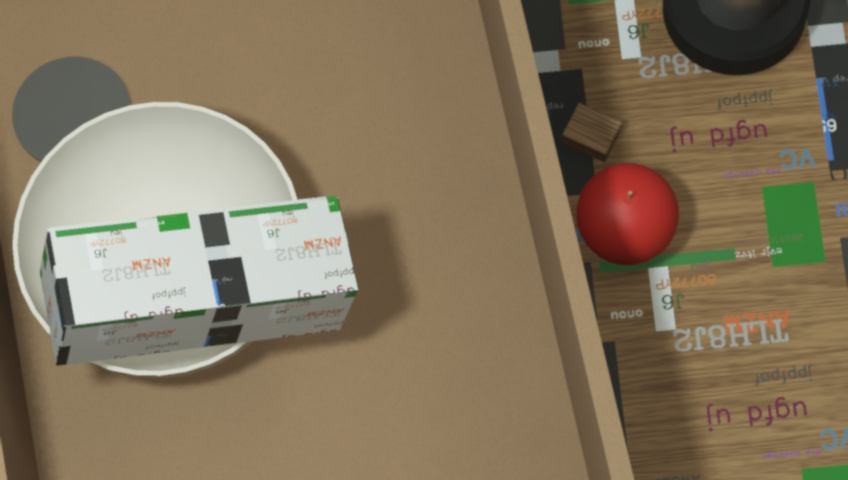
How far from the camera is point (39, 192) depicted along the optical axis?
1.898 metres

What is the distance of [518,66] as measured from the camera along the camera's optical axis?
180.5 centimetres

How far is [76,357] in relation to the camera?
1.785 meters

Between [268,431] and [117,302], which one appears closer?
[117,302]

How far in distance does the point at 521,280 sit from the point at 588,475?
0.150 m

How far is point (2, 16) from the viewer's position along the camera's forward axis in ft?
6.600

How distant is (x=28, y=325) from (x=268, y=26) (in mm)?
282

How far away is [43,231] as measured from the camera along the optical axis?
190.9cm

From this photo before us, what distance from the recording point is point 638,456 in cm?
189.0

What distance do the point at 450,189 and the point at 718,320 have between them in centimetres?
21.3

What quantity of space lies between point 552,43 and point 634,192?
165 mm

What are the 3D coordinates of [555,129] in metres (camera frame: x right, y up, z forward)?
(0.095, 0.080, 1.972)

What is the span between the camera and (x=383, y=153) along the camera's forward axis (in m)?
1.967

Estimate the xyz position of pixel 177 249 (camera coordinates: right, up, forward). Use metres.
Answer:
(-0.160, -0.006, 1.769)

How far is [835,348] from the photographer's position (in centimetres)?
191.2

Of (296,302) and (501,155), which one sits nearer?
(296,302)

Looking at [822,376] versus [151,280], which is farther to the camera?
[822,376]
